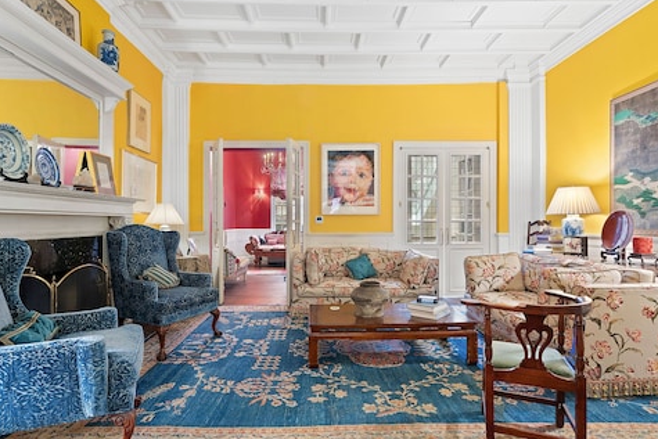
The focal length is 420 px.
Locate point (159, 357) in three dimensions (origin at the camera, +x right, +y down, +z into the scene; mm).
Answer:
(-1458, 1195, 3594)

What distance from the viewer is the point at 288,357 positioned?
12.1 ft

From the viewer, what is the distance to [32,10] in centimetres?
297

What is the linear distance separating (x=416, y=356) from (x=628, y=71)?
4.03 metres

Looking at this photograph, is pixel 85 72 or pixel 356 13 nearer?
pixel 85 72

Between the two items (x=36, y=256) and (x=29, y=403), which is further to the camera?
(x=36, y=256)

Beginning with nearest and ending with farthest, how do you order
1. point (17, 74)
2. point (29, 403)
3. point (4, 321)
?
point (29, 403)
point (4, 321)
point (17, 74)

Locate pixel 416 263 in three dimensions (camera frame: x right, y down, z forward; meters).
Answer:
(1.04, 0.53, 4.96)

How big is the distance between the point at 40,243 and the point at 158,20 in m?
3.15

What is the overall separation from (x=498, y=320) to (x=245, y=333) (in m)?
2.57

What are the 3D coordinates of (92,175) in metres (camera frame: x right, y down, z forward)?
(-2.16, -0.40, 3.79)

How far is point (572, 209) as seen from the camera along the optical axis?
16.4ft

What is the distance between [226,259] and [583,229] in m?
5.56

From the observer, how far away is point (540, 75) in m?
6.36

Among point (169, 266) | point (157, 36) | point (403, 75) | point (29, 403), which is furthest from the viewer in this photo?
point (403, 75)

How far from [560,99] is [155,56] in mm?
5804

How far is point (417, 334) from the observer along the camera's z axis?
11.1 ft

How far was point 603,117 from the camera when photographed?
5122 mm

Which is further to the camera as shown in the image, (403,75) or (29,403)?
(403,75)

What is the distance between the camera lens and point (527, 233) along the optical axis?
6.58m

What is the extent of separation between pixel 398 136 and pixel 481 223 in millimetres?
1984

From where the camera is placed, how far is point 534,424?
2487 millimetres

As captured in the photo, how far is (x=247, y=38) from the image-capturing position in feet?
18.5
